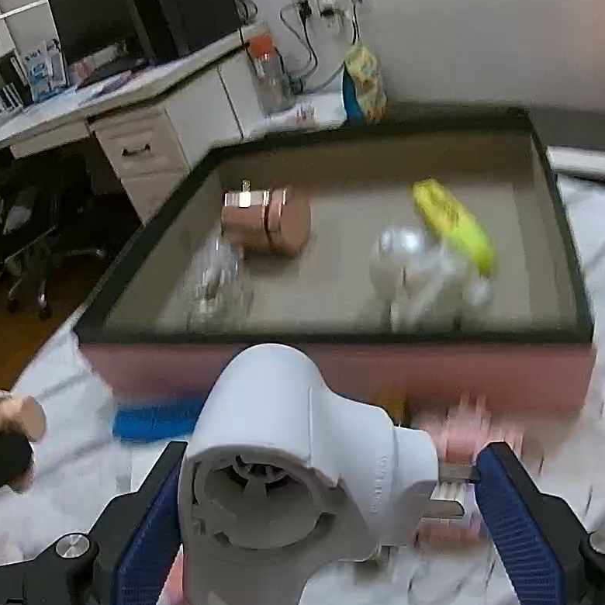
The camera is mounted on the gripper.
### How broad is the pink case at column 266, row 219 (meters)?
My estimate is 0.063 m.

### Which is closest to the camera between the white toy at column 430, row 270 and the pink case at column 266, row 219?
The white toy is in front.

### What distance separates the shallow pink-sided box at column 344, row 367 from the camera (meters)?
The shallow pink-sided box at column 344, row 367 sits about 0.213 m away.

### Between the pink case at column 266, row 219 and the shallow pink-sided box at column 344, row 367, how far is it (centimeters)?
Somewhere around 14.5 cm.

